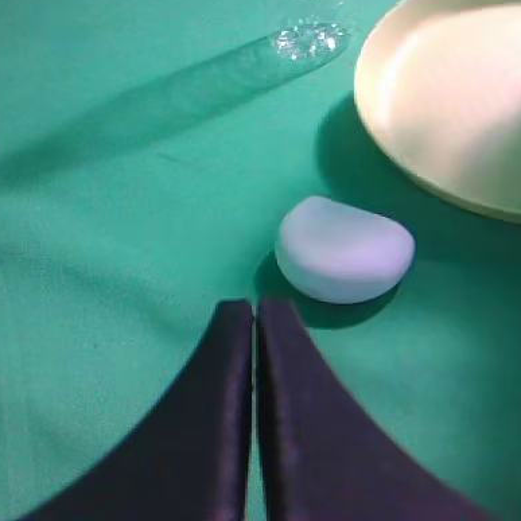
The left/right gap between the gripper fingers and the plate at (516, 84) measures 14 centimetres right.
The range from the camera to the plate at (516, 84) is 34 centimetres.
